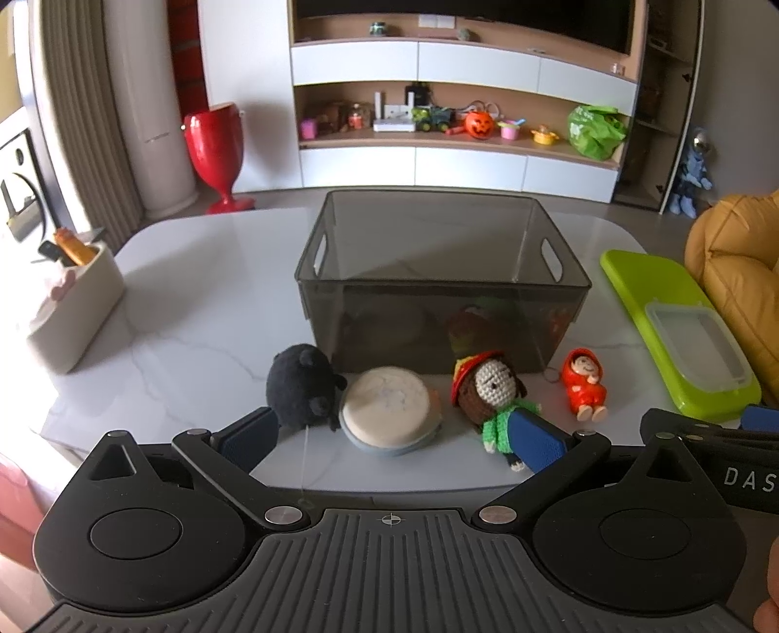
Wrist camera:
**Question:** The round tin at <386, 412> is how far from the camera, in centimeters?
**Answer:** I'd estimate 36.3 cm.

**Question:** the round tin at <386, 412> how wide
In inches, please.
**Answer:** Something like 3.8 in.

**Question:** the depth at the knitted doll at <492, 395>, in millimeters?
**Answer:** Somewhere near 349 mm.

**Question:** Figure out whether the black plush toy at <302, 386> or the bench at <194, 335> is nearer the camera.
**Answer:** The black plush toy is closer to the camera.

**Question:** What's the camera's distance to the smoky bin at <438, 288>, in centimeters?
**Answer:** Roughly 34.7 cm.

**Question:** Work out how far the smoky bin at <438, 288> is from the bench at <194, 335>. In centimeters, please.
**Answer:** They're about 38.1 cm apart.

